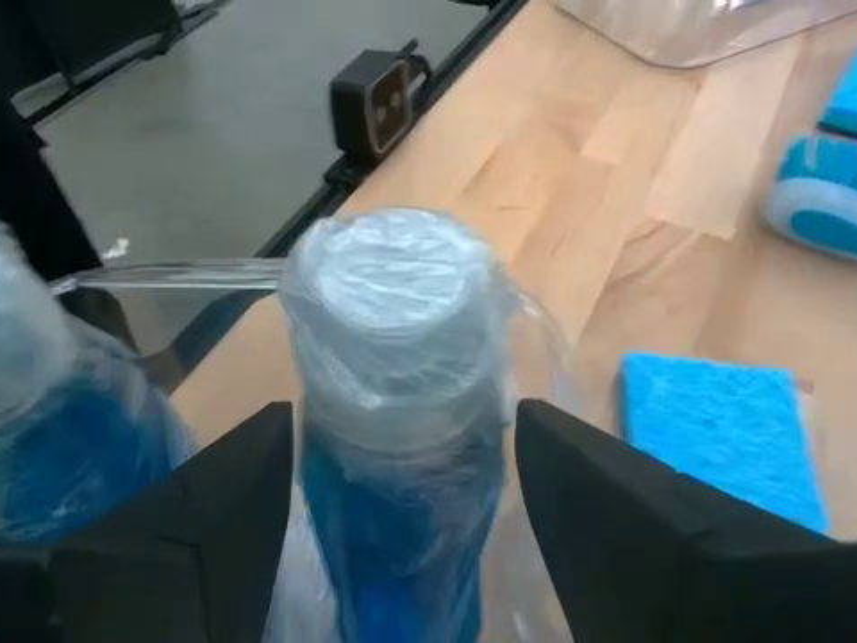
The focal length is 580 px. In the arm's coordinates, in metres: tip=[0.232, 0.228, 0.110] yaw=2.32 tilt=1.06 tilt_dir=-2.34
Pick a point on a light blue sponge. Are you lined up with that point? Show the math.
Light blue sponge: at (713, 420)
Spot straight below the gripper: (409, 423)
Offset right in the picture ≈ 0.115 m
Offset up in the picture ≈ 0.057 m
Picture right, in the arm's axes = (cos(yaw), sin(yaw)) = (cos(2.32), sin(2.32)) = (-0.681, 0.732)
Picture up, in the arm's axes = (-sin(yaw), cos(yaw)) = (-0.732, -0.681)
Move = offset right * picture right + offset up * picture up = 0.115 * (-0.681, 0.732) + 0.057 * (-0.732, -0.681) = (-0.120, 0.045) m
Goal = tip + move = (0.232, 0.228) + (-0.120, 0.045) = (0.112, 0.273) m
Distance to move = sqrt((-0.120)^2 + 0.045^2) = 0.128 m
Lined up (within 0.02 m)? 0.128 >= 0.02, so no
